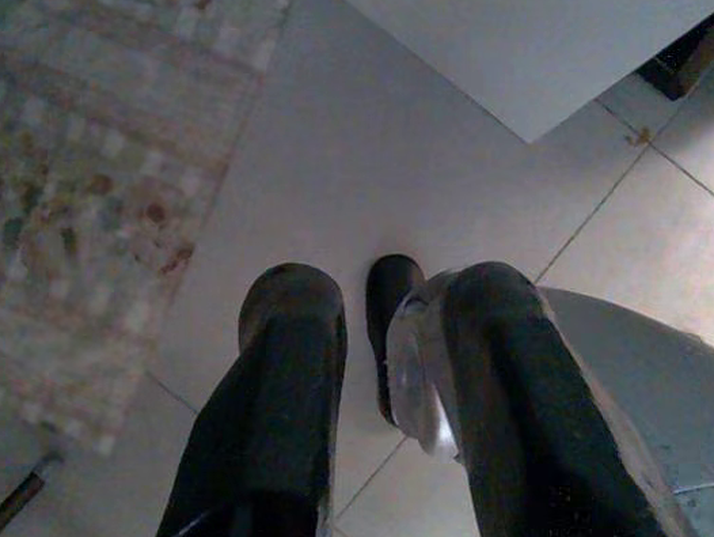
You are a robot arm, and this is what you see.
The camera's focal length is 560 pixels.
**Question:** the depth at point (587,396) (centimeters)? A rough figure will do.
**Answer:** From the viewpoint of this photo, point (587,396) is 6 cm away.

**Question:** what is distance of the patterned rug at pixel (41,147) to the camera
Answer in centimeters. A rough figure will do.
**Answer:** Relative to the camera, the patterned rug at pixel (41,147) sits at a depth of 63 cm.

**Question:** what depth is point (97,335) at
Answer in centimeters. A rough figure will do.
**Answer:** Point (97,335) sits 64 cm from the camera.

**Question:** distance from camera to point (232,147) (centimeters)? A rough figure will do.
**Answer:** Judging by eye, point (232,147) is 63 cm from the camera.

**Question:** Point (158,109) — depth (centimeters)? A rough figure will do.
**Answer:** From where the picture was taken, point (158,109) is about 63 cm away.

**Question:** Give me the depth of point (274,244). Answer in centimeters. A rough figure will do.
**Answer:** Looking through the camera, point (274,244) is about 63 cm away.

